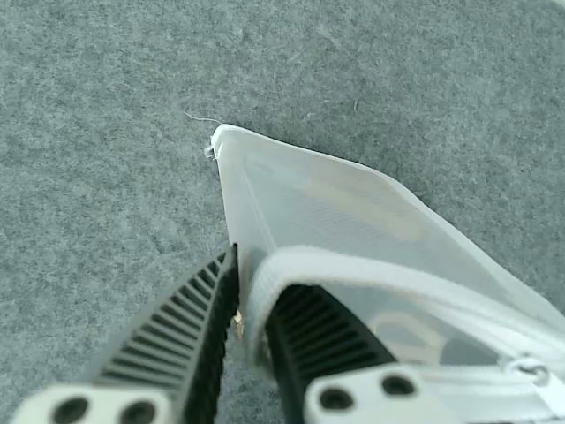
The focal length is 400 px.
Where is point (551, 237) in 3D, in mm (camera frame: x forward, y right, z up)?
(378, 255, -22)

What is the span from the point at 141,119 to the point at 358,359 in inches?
10.73

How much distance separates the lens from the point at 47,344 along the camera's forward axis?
0.269 meters

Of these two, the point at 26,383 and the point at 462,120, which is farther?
the point at 462,120

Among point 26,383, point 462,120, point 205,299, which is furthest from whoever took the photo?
point 462,120

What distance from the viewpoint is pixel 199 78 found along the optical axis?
1.056 feet

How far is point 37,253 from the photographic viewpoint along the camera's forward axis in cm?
27.6

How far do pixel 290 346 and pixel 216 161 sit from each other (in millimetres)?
239

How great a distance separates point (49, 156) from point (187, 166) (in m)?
0.096

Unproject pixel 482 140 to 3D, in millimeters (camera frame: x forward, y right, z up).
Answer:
(377, 190, 69)

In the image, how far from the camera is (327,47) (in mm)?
354

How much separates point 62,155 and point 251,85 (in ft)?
0.505

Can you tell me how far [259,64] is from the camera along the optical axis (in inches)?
13.26

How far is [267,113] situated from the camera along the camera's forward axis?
332 mm

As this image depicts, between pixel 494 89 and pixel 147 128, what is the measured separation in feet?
1.068

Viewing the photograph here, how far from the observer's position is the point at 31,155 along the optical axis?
283mm

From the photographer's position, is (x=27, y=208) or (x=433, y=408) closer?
(x=433, y=408)

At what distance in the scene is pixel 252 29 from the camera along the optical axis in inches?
13.35

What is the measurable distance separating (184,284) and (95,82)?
0.251 meters

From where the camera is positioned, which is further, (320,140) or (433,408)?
(320,140)

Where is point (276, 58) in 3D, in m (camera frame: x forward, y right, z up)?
(0.341, -0.004, 0.133)

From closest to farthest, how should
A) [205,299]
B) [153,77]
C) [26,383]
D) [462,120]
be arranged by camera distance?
[205,299] < [26,383] < [153,77] < [462,120]

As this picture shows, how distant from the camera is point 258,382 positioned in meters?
0.288
